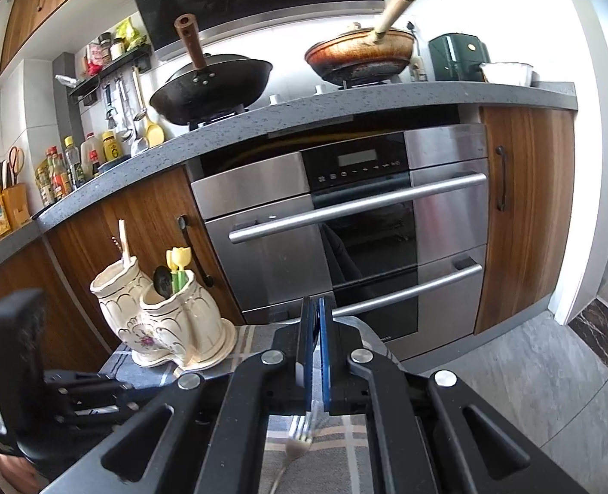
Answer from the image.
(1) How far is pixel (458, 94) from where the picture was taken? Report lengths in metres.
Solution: 0.363 m
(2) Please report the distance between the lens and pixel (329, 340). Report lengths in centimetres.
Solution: 9.0 cm
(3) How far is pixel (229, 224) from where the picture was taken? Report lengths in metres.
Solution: 0.469 m
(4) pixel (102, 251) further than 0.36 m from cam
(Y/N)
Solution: Y
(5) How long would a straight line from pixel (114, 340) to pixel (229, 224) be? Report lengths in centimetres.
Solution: 52.1 cm
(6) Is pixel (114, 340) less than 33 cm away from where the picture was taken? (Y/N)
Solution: N
